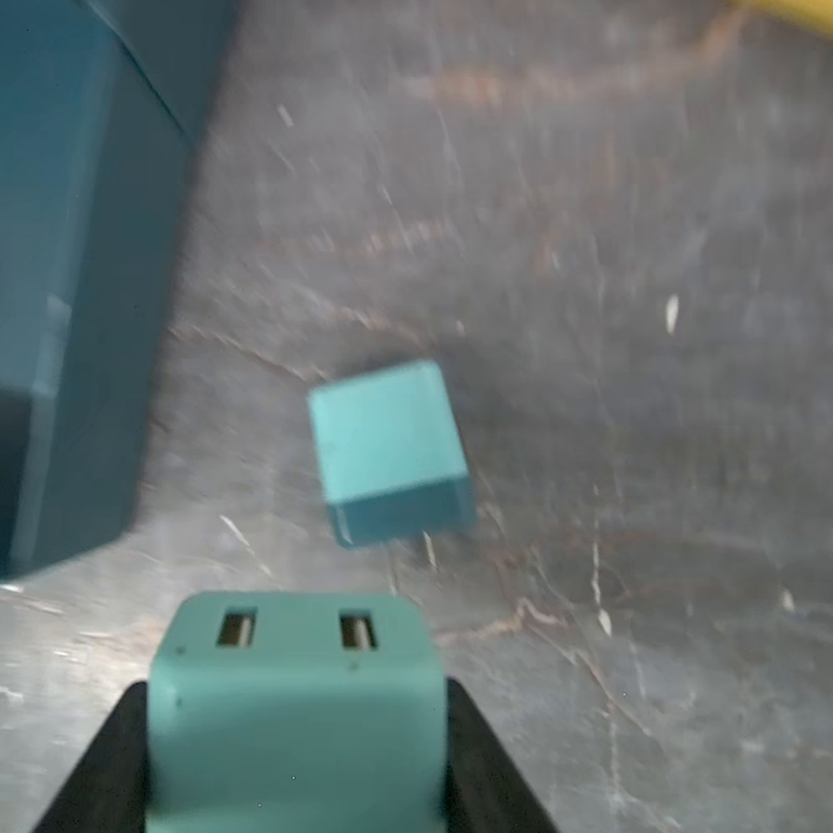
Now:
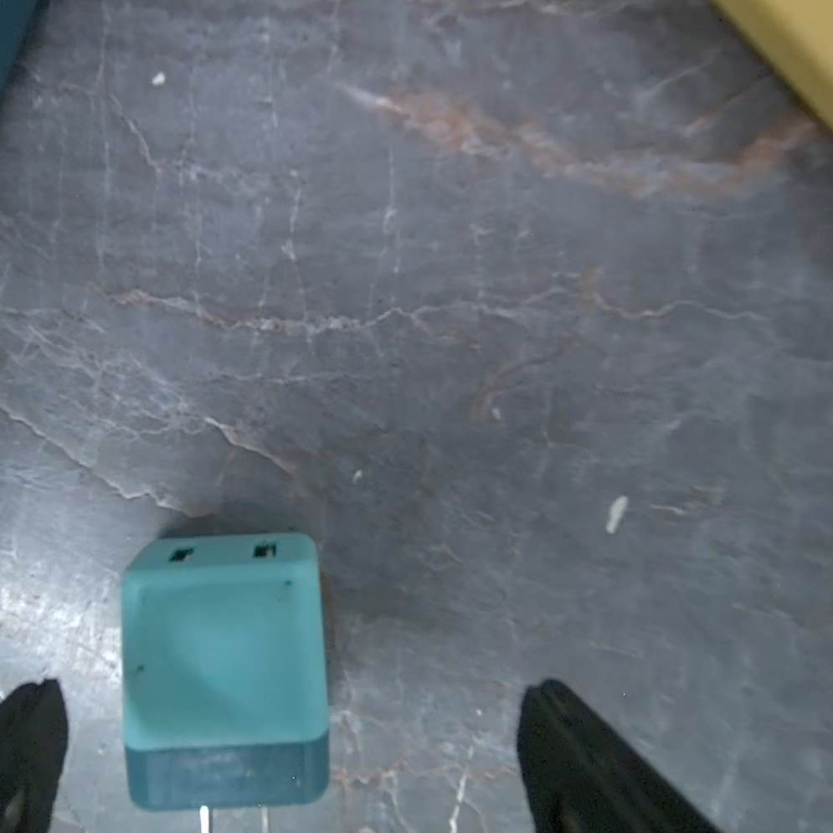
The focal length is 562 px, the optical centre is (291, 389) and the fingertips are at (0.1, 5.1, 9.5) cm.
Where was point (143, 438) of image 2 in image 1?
[307, 335]
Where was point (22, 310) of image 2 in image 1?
[218, 271]
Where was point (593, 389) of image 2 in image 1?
[628, 228]
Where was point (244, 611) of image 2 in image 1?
[394, 402]
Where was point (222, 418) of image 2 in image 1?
[357, 310]
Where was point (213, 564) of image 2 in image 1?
[369, 379]
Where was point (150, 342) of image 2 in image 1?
[302, 272]
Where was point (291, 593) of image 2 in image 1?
[425, 380]
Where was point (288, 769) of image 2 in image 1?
[444, 504]
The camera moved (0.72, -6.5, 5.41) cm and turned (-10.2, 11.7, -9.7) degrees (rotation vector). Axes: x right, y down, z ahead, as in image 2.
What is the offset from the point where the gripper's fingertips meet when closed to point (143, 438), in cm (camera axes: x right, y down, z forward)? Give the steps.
Same point in image 1: (307, 335)
Lens distortion: small
Without the rotation = (307, 335) rotated by (10.2, -11.7, 9.7) degrees = (208, 223)
Parallax in y = 223 - 438 = -215 px
Pixels from centre = 223 - 389 = -166 px
Depth = (focal length * move down - pixels from centre * move ahead) / parallax = (562 * (-6.5) - (-166) * 5.41) / (-215) = (-3653 - (-898.06)) / (-215) = -2754.94 / (-215) = 12.8 cm
Right of the camera = (x - centre x) * depth / focal length = (143 - 291) * 12.8 / 562 = -3.4 cm
Down from the camera = (y - centre y) * depth / focal length = (438 - 389) * 12.8 / 562 = 1.1 cm
Offset = (right, down, depth) - fingertips = (-3.4, 1.1, 12.8) - (0.1, 5.1, 9.5) = (-3.5, -4.0, 3.3) cm
Would closing now pinch that exact spot? no
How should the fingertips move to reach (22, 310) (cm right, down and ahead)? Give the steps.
Same point in image 1: (218, 271)
Lens distortion: small
Without the rotation = (218, 271) rotated by (10.2, -11.7, 9.7) degrees = (121, 130)
Parallax in y = 130 - 310 = -180 px
Pixels from centre = 130 - 389 = -259 px
Depth = (focal length * move down - pixels from centre * move ahead) / parallax = (562 * (-6.5) - (-259) * 5.41) / (-180) = (-3653 - (-1401.19)) / (-180) = -2251.81 / (-180) = 12.5 cm
Right of the camera = (x - centre x) * depth / focal length = (22 - 291) * 12.5 / 562 = -6.0 cm
Down from the camera = (y - centre y) * depth / focal length = (310 - 389) * 12.5 / 562 = -1.8 cm
Offset = (right, down, depth) - fingertips = (-6.0, -1.8, 12.5) - (0.1, 5.1, 9.5) = (-6.1, -6.9, 3.0) cm
Would closing now pinch that exact spot? no
